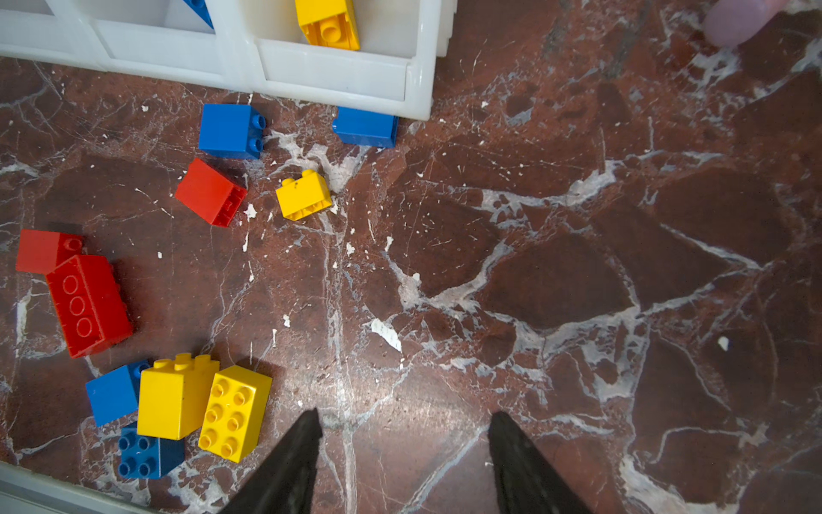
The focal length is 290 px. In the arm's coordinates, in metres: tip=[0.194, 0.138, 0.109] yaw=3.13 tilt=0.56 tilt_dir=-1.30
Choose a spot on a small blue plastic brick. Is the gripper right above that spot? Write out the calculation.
Small blue plastic brick: pixel (232, 125)
Going straight down, the gripper lands at: (424, 348)
Offset right in the picture ≈ -0.134 m
Offset up in the picture ≈ 0.147 m
Picture right, in the arm's axes = (cos(yaw), sin(yaw)) = (cos(3.13), sin(3.13)) = (-1.000, 0.012)
Picture up, in the arm's axes = (-sin(yaw), cos(yaw)) = (-0.012, -1.000)
Move = offset right × picture right + offset up × picture up = -0.134 × (-1.000, 0.012) + 0.147 × (-0.012, -1.000) = (0.132, -0.149) m
Goal = tip + move = (0.194, 0.138) + (0.132, -0.149) = (0.326, -0.011) m
Length of the move = √(0.132² + (-0.149)²) = 0.199 m
Lined up (within 0.02 m)? 0.199 ≥ 0.02, so no
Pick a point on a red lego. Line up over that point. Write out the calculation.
Red lego: pixel (206, 193)
Going straight down, the gripper lands at: (424, 348)
Offset right in the picture ≈ -0.153 m
Offset up in the picture ≈ 0.102 m
Picture right, in the arm's axes = (cos(yaw), sin(yaw)) = (cos(3.13), sin(3.13)) = (-1.000, 0.012)
Picture up, in the arm's axes = (-sin(yaw), cos(yaw)) = (-0.012, -1.000)
Move = offset right × picture right + offset up × picture up = -0.153 × (-1.000, 0.012) + 0.102 × (-0.012, -1.000) = (0.152, -0.104) m
Goal = tip + move = (0.194, 0.138) + (0.152, -0.104) = (0.346, 0.034) m
Length of the move = √(0.152² + (-0.104)²) = 0.184 m
Lined up before the move (within 0.02 m)? 0.184 ≥ 0.02, so no
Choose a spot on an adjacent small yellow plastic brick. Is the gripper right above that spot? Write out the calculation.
Adjacent small yellow plastic brick: pixel (241, 388)
Going straight down, the gripper lands at: (424, 348)
Offset right in the picture ≈ -0.121 m
Offset up in the picture ≈ -0.023 m
Picture right, in the arm's axes = (cos(yaw), sin(yaw)) = (cos(3.13), sin(3.13)) = (-1.000, 0.012)
Picture up, in the arm's axes = (-sin(yaw), cos(yaw)) = (-0.012, -1.000)
Move = offset right × picture right + offset up × picture up = -0.121 × (-1.000, 0.012) + (-0.023) × (-0.012, -1.000) = (0.121, 0.022) m
Goal = tip + move = (0.194, 0.138) + (0.121, 0.022) = (0.315, 0.160) m
Length of the move = √(0.121² + 0.022²) = 0.123 m
Lined up (within 0.02 m)? 0.123 ≥ 0.02, so no
